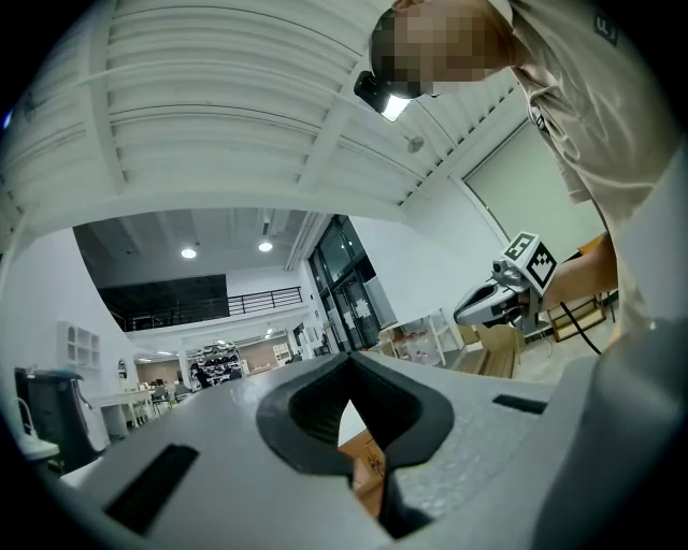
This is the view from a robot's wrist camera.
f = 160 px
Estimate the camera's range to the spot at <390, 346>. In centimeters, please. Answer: 284.9 cm
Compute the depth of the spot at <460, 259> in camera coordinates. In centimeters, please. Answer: 220.6 cm
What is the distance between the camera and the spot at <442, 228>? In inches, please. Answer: 93.6 in
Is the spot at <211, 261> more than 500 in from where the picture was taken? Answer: no
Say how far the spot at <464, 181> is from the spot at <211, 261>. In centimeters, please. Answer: 876.2 cm
